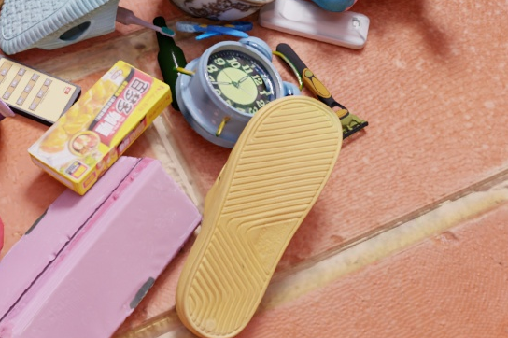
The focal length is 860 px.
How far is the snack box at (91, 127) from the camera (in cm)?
91.7
